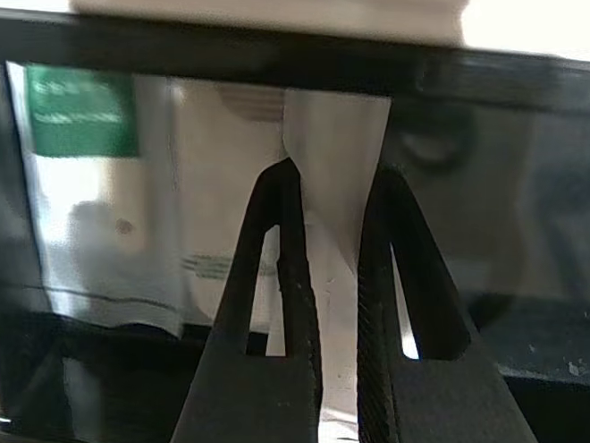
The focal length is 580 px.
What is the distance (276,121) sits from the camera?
0.474 ft

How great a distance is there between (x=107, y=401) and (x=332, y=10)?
129 millimetres

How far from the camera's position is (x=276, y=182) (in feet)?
0.41

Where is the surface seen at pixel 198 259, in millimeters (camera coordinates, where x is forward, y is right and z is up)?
(166, -27, -10)

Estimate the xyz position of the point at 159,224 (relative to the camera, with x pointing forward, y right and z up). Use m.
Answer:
(0.160, -0.037, -0.001)

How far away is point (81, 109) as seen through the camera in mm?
142

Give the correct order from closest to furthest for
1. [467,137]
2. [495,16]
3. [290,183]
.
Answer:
[495,16] → [290,183] → [467,137]

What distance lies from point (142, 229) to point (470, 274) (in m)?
0.10

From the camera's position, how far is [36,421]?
159 millimetres

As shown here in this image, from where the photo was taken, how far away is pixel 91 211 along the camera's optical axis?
0.16 metres

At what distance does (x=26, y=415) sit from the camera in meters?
0.16

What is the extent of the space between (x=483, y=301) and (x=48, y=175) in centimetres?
12.8

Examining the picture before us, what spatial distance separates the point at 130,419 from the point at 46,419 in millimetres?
23

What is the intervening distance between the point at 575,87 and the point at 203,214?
0.10 metres

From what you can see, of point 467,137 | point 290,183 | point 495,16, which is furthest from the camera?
point 467,137

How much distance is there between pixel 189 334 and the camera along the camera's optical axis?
18.0cm

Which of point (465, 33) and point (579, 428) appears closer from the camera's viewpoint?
point (465, 33)

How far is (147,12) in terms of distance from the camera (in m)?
0.09

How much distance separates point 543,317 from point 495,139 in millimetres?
59

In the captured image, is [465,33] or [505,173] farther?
[505,173]

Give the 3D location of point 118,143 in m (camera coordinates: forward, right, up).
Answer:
(0.148, -0.045, 0.020)

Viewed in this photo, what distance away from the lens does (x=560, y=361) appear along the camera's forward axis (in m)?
0.18

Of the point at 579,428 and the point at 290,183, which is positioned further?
the point at 579,428
